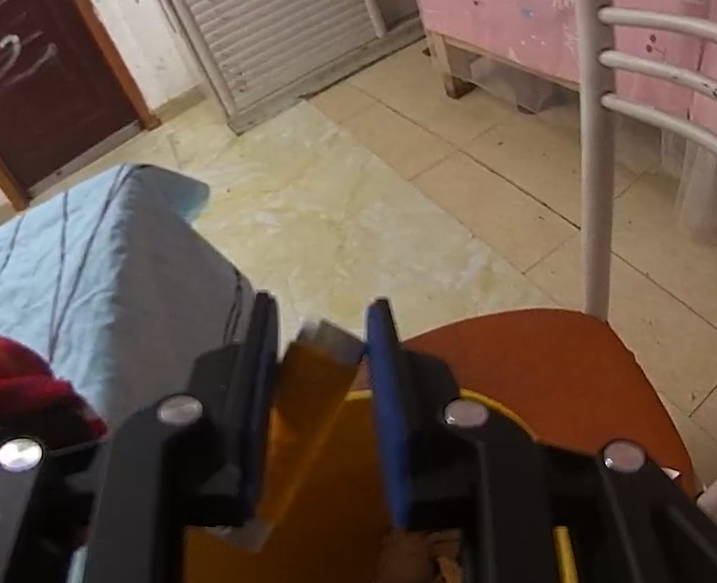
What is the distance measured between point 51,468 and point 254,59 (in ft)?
6.668

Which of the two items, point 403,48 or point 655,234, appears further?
point 403,48

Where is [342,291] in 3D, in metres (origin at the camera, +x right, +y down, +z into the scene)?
(-0.039, 0.000, 1.278)

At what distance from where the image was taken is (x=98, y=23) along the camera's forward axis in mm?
1950

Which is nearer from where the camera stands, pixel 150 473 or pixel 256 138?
pixel 150 473

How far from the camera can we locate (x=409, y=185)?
146.2cm

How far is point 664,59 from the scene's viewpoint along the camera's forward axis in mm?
825

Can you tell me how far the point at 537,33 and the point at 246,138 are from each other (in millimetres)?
1225

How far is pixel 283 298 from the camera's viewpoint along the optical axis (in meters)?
1.325

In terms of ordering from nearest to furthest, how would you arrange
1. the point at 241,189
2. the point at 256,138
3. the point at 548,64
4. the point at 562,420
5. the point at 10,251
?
the point at 10,251 → the point at 562,420 → the point at 548,64 → the point at 241,189 → the point at 256,138

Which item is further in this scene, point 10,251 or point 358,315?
point 358,315

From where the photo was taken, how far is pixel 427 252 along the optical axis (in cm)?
127.8

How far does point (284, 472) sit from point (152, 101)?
8.629 ft

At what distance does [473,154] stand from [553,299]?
58.3cm

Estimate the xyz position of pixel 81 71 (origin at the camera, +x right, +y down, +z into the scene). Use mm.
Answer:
(-1328, -1009, 2084)

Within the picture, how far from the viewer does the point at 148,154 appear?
7.159ft

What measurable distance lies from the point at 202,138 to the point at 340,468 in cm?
201.5

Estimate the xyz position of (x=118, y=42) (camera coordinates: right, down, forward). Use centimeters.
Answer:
(-113.6, -113.9, 207.2)

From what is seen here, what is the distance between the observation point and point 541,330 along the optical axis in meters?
0.550

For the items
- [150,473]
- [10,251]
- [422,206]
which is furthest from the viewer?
[422,206]

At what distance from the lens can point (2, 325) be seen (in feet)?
0.916

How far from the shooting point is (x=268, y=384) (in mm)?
96

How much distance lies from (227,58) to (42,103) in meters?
1.081
